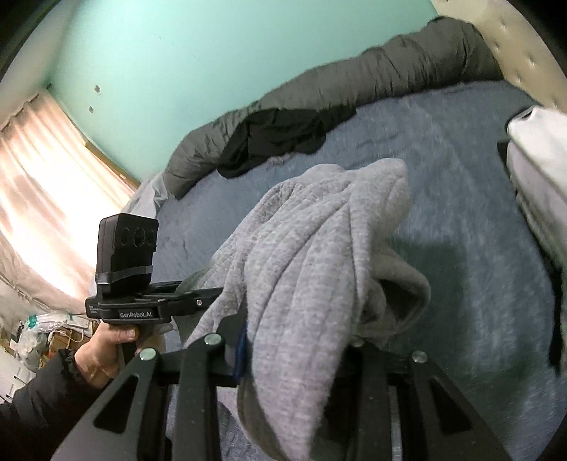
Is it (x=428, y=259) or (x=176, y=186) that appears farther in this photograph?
(x=176, y=186)

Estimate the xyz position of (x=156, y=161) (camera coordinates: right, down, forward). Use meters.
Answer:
(-1.031, -0.690, 1.464)

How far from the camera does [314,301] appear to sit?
0.075 m

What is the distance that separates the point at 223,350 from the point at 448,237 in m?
0.376

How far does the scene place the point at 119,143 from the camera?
1.323 meters

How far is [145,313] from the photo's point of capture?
175 millimetres

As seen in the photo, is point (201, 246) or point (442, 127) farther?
point (201, 246)

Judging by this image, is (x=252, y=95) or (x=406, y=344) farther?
(x=252, y=95)

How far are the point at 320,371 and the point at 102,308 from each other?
238mm

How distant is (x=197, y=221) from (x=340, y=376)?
0.921 metres

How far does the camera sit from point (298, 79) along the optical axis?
0.790 meters

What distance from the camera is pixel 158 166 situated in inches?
59.49

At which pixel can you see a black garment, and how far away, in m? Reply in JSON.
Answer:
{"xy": [280, 135], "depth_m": 0.752}

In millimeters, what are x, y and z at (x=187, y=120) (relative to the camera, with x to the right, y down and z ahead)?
(-615, -805, 1135)

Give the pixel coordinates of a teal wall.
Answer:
(184, 60)

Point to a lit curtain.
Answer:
(39, 184)

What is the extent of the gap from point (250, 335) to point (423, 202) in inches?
16.40

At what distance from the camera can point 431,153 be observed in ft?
1.348

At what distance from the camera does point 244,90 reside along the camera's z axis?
941 millimetres

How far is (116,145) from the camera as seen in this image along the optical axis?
135.2 cm
